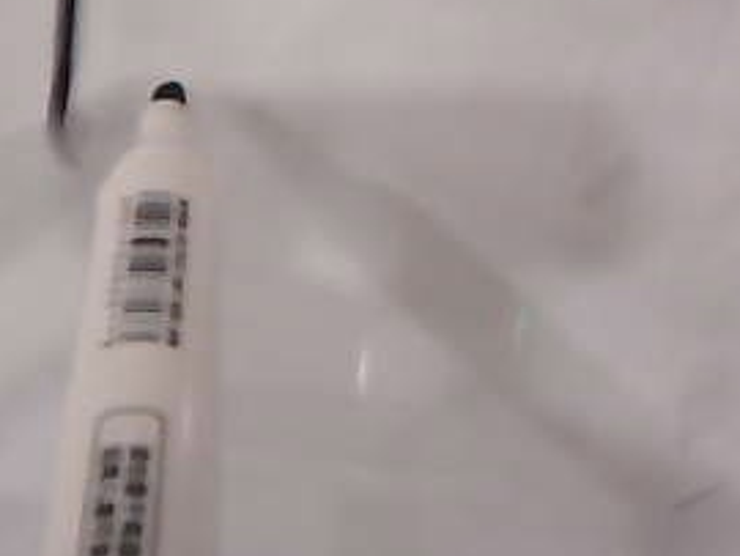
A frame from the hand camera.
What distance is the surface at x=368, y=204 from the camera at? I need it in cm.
Around 18 cm.
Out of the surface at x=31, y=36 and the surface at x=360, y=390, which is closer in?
The surface at x=31, y=36 is closest.
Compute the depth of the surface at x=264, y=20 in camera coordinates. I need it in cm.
17 cm from the camera.
